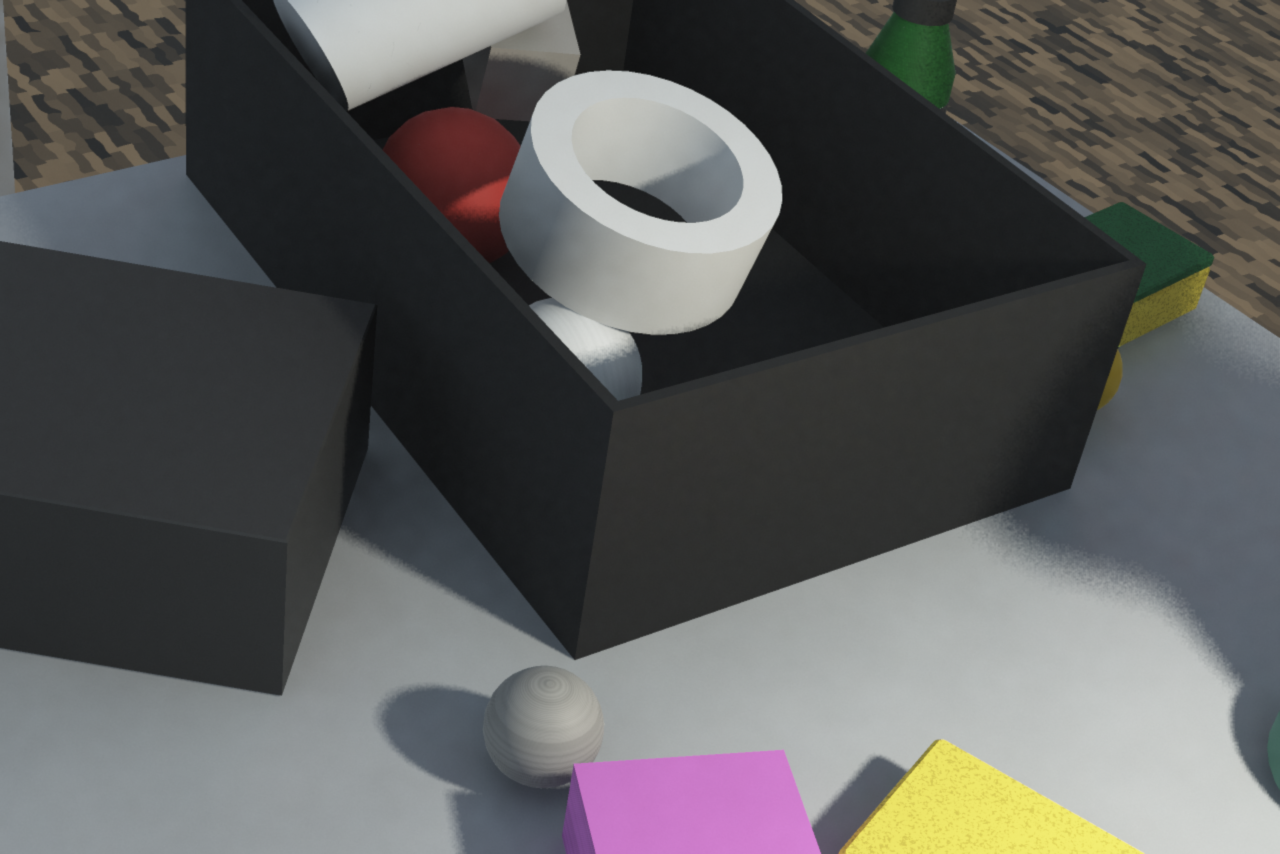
I wonder if the ball near (542,726) is further away from the camera than the spot at (965,177). (yes/no)
No.
Is the spot at (363,782) nearer to the point the photo was taken from than the spot at (1042,477)? (yes/no)
Yes.
What distance is the spot at (511,147) from the camera at? No need to be exact. Write numbers in words.
Nine hundred thirty-three millimetres.
Give me the depth of the spot at (487,107). No need to be exact. Write numbers in words.
Nine hundred fifty-eight millimetres.
